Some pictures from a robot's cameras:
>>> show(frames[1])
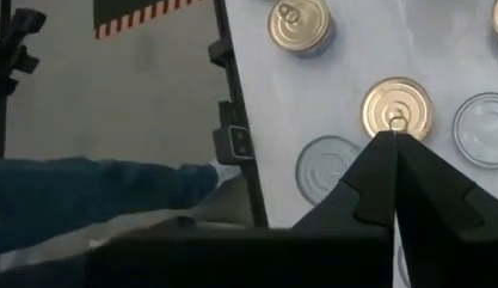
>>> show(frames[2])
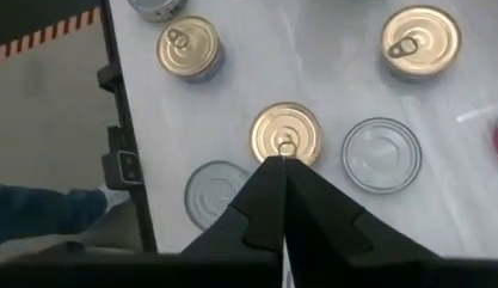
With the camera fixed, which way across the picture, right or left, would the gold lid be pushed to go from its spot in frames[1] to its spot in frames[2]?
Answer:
Left
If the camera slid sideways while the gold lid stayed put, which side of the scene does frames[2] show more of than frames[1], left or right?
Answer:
Right
